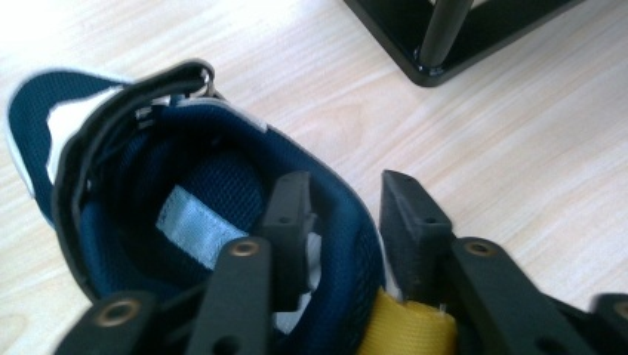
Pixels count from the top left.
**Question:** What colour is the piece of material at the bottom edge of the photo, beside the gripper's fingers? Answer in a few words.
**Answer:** Mustard yellow

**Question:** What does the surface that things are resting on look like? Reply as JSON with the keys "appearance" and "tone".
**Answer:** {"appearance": "wood grain", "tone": "light"}

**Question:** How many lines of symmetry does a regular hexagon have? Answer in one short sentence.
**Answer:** A regular hexagon has six lines of symmetry.

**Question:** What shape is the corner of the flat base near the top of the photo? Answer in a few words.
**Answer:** Slightly rounded corner

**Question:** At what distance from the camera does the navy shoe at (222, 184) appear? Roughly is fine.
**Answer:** 0.16 metres from the camera.

